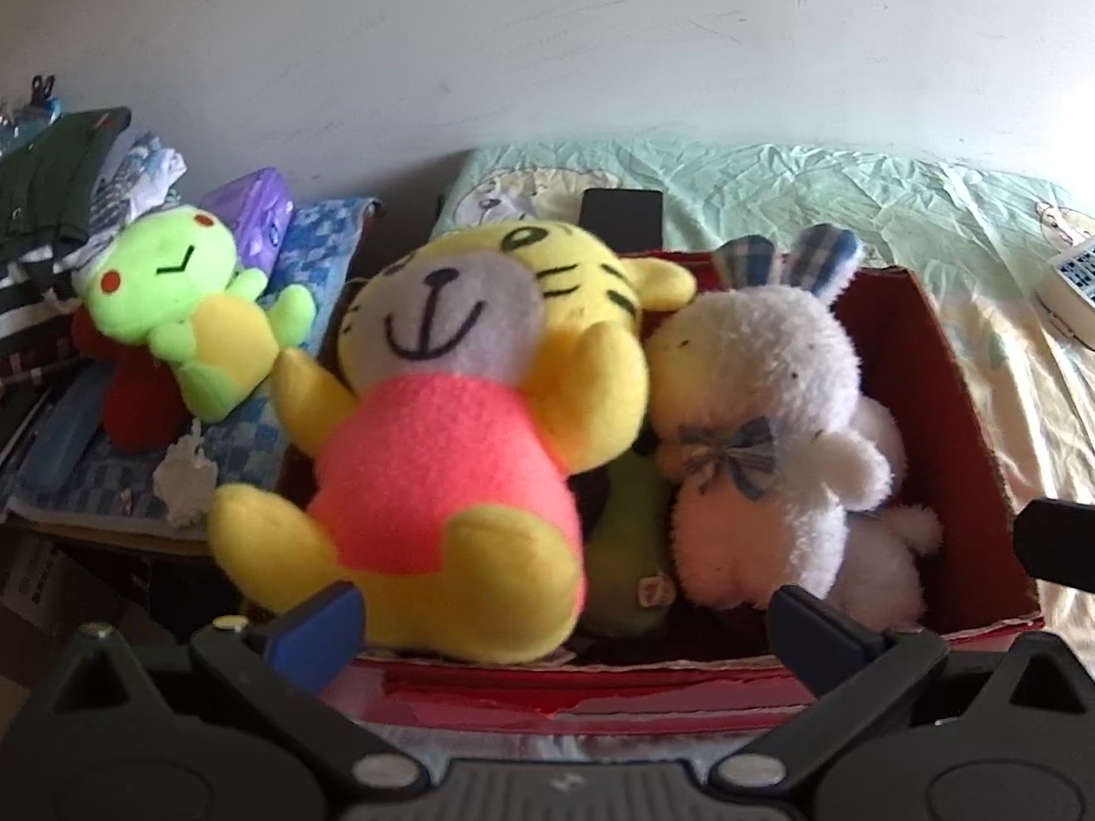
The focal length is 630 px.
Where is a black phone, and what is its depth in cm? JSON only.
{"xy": [620, 212], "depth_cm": 50.6}
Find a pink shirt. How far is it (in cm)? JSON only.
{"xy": [436, 450], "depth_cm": 17.9}
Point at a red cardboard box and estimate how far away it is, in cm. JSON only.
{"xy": [963, 417], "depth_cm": 22.7}
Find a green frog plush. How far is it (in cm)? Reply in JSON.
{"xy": [177, 308], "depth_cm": 37.6}
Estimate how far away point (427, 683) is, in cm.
18.7
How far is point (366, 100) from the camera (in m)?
0.581
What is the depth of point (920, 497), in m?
0.267
